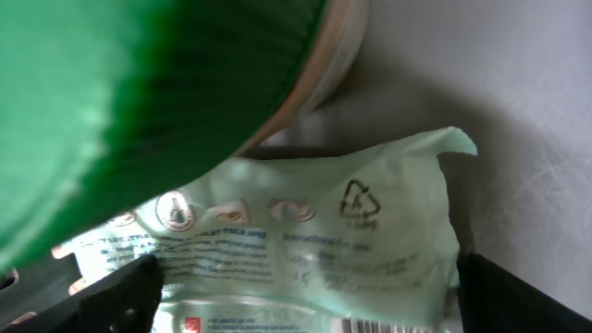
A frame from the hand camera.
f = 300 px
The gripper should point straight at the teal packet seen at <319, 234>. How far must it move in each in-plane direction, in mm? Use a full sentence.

For a straight-on approach to the teal packet seen at <319, 234>, shift the end effector 7 millimetres to the right and 23 millimetres up.

